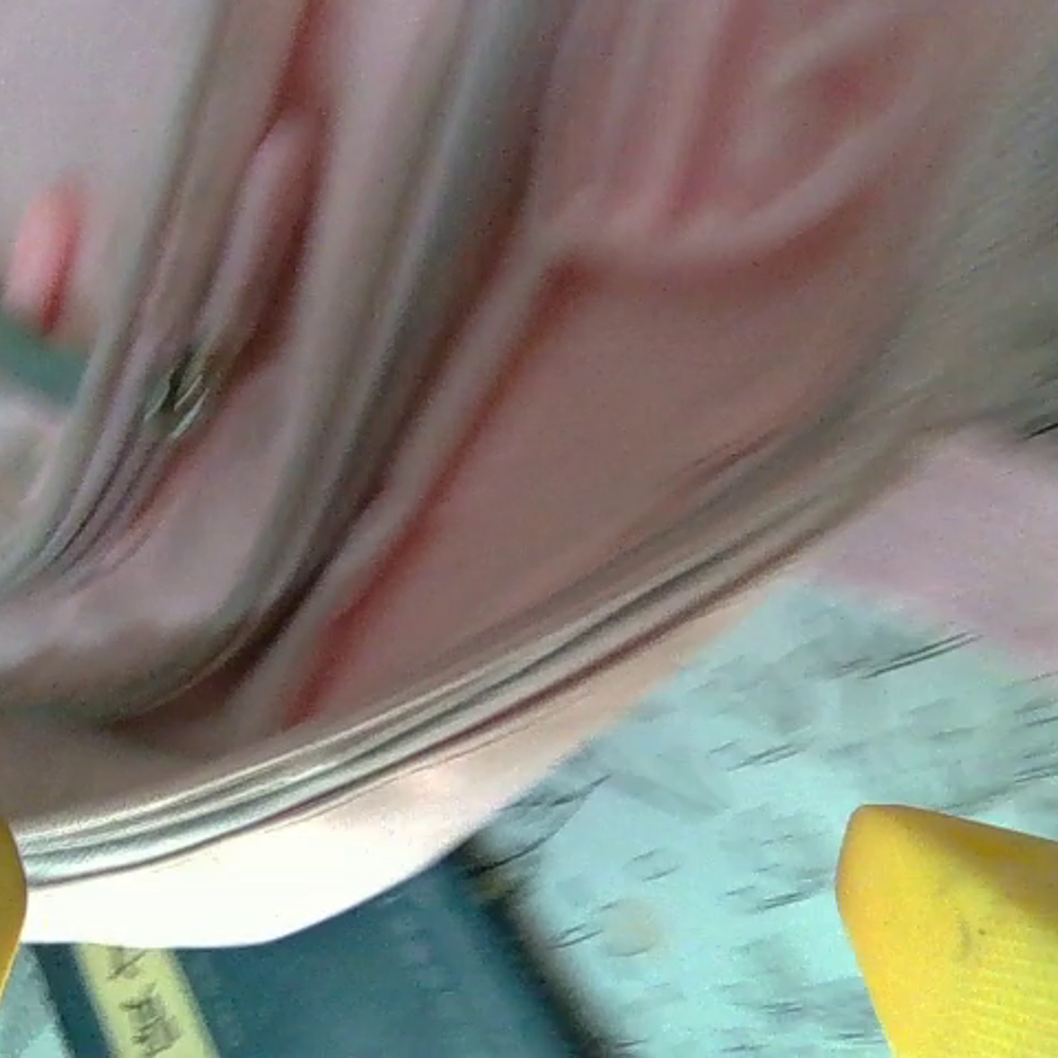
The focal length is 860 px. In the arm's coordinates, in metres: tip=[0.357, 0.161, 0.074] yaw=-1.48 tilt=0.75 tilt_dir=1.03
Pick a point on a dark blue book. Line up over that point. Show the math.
Dark blue book: pixel (417, 975)
Going straight down, the gripper lands at: (650, 734)
Error right in the image ≈ -0.044 m
Error up in the image ≈ -0.052 m
Image right, in the arm's axes = (cos(yaw), sin(yaw)) = (cos(-1.48), sin(-1.48)) = (0.091, -0.996)
Image up, in the arm's axes = (-sin(yaw), cos(yaw)) = (0.996, 0.091)
Move = error right × image right + error up × image up = -0.044 × (0.091, -0.996) + (-0.052) × (0.996, 0.091) = (-0.056, 0.039) m
Goal = tip + move = (0.357, 0.161) + (-0.056, 0.039) = (0.301, 0.200) m
Length of the move = √((-0.056)² + 0.039²) = 0.068 m
Lined up before moving (within 0.02 m)? 0.068 ≥ 0.02, so no
